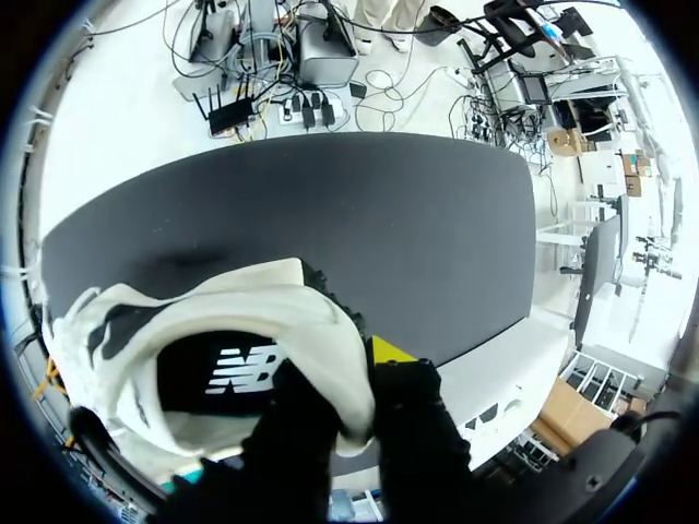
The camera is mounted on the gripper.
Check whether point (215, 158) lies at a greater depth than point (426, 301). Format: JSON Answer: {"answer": false}
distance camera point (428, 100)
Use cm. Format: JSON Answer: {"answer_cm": 109.9}
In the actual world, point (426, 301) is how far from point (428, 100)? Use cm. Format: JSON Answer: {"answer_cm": 130.2}
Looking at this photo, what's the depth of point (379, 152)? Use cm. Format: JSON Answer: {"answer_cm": 29.6}
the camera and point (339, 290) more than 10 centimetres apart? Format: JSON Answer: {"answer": true}
